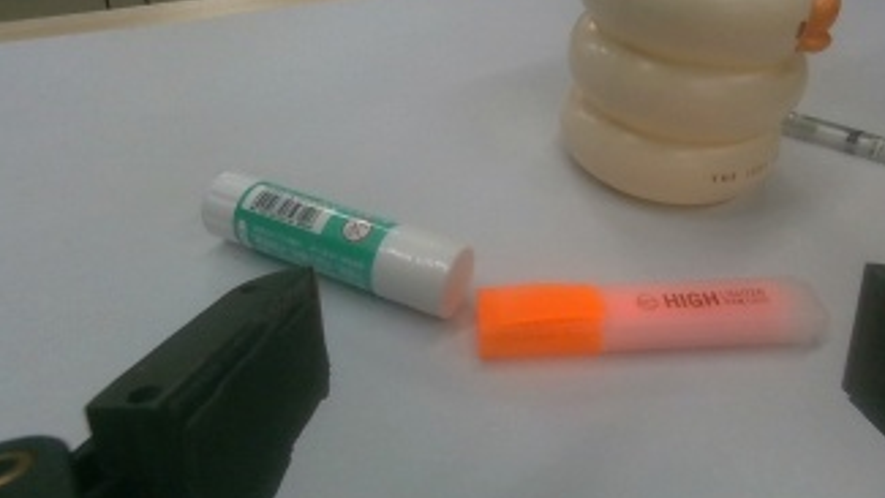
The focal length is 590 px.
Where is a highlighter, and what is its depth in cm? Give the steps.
Location: (545, 319)
Edge pixels: (476, 322), (822, 310)
Span in pixels = √((822 - 476)² + (322 - 310)²) = 346 px
Physical span ≈ 11.8 cm
Distance = focal length × physical span / span in pixels = 590 × 11.8 / 346 = 20.1 cm
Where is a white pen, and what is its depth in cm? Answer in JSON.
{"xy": [810, 129], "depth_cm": 31.3}
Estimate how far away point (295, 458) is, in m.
0.159
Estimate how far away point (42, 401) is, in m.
0.166
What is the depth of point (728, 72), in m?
0.217
